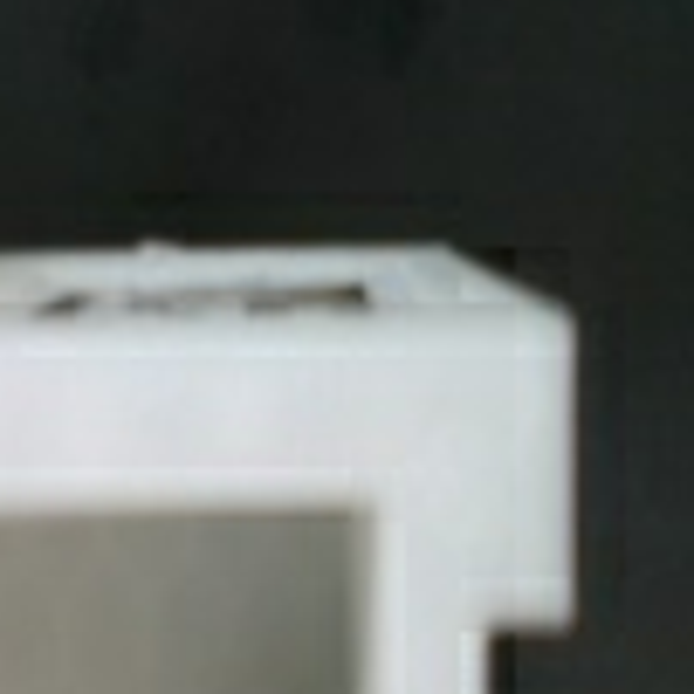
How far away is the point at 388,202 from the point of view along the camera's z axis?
13.8cm

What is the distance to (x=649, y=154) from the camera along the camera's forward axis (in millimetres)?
138

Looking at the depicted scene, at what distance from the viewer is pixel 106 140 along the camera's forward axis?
135 millimetres

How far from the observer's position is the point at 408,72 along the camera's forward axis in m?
0.136

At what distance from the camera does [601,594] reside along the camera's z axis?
145 millimetres

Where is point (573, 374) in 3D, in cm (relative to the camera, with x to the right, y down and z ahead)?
(2.9, 0.2, 14.1)

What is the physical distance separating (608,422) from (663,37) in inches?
1.11

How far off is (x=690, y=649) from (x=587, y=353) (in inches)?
1.05

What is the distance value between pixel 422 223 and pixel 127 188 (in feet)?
0.123

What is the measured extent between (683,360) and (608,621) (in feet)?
0.071

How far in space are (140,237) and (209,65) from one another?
0.049ft

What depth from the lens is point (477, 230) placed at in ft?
0.453

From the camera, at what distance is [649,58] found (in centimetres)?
13.7

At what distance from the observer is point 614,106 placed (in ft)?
0.451

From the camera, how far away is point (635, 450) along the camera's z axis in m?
0.143

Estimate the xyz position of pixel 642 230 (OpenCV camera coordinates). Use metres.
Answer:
(0.037, -0.008, 0.139)

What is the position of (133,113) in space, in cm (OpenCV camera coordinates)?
(-2.7, -1.7, 13.5)
